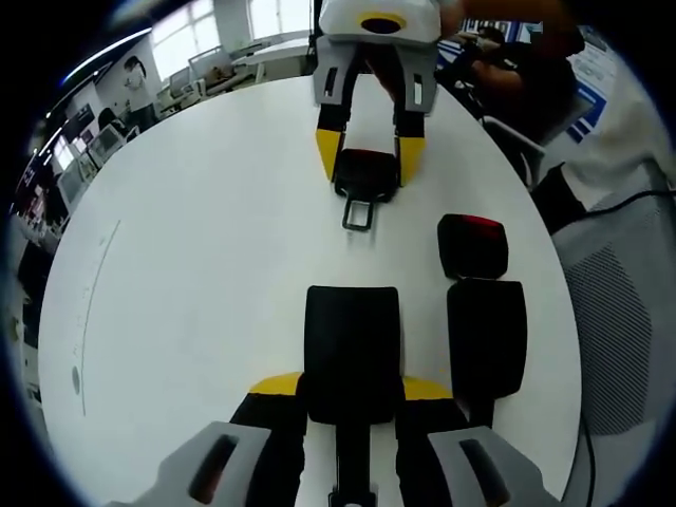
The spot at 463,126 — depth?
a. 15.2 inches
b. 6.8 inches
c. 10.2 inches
c. 10.2 inches
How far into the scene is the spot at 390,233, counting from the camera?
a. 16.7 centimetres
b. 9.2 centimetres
a. 16.7 centimetres
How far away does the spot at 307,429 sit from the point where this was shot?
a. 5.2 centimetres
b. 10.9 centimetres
b. 10.9 centimetres
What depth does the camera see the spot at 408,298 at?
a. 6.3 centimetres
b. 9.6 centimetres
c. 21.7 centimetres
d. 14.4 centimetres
d. 14.4 centimetres
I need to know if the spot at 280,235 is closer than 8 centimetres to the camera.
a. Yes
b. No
b. No
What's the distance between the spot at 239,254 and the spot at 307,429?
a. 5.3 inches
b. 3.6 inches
a. 5.3 inches
